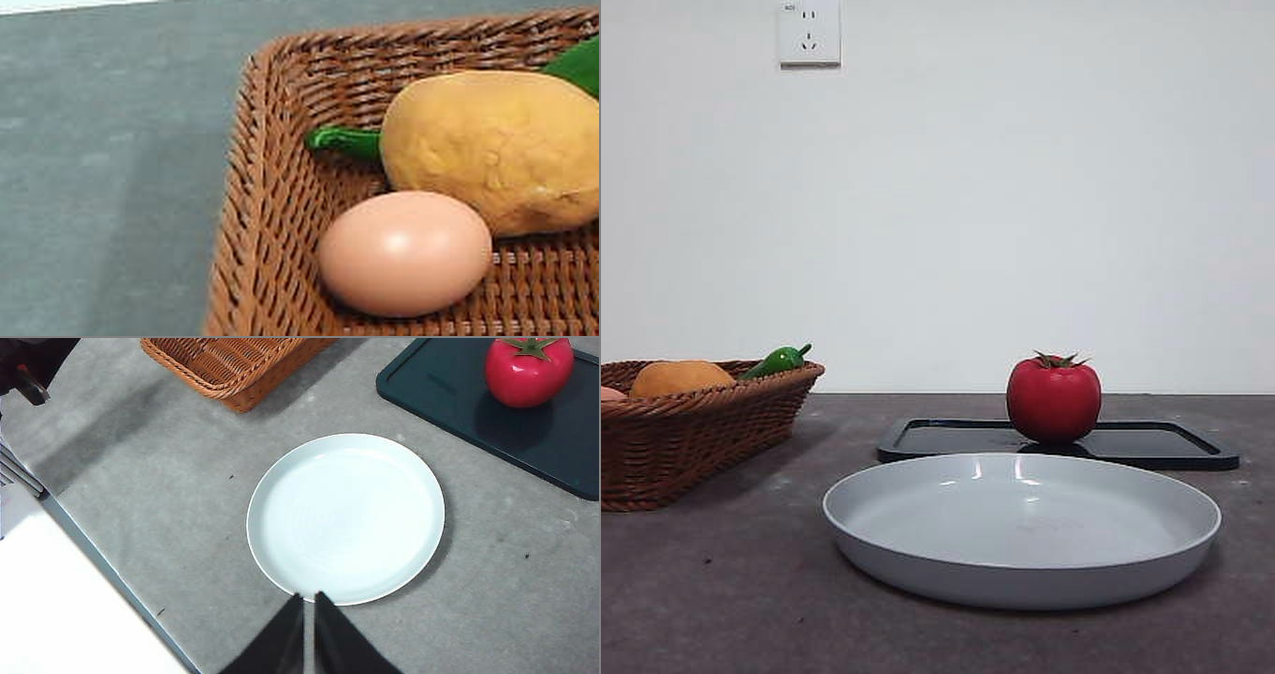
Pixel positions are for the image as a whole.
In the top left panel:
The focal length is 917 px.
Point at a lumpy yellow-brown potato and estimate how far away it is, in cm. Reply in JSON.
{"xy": [511, 152], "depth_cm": 32.6}
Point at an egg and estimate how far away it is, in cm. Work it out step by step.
Pixel: (403, 251)
Edges: (318, 253), (492, 253)
Size in the image = 492 - 318 = 174 px
True size ≈ 6.0 cm
Distance = focal length · true size / size in the image = 917 · 6.0 / 174 = 31.6 cm
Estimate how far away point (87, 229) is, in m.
0.42
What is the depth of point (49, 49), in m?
0.65
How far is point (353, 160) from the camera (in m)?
0.42
